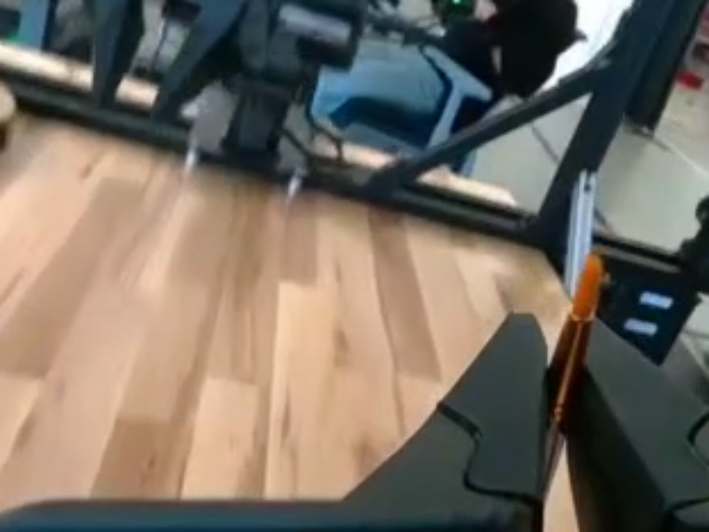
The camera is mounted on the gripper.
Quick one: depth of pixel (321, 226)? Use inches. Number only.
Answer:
30.4
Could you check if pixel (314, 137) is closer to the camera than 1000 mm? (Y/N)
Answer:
Y
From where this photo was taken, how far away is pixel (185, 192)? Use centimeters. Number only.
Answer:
74.6
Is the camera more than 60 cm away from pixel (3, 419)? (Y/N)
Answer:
N
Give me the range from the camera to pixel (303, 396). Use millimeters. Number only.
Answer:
530
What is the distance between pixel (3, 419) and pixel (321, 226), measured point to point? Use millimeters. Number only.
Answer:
386
